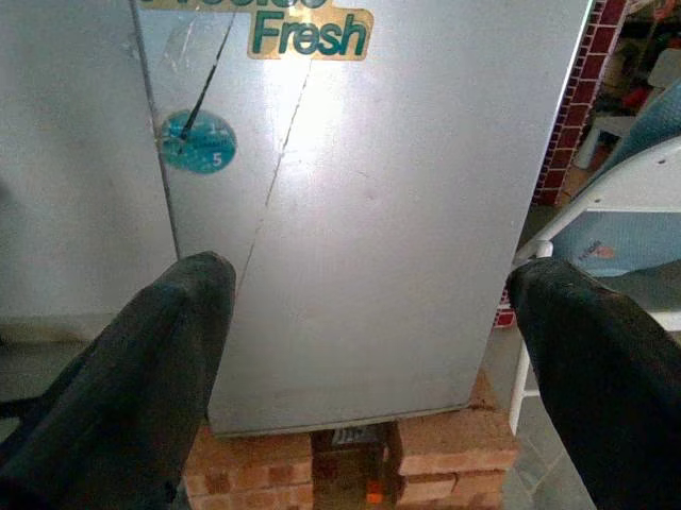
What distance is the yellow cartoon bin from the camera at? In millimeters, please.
yellow cartoon bin not found

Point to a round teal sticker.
(199, 141)

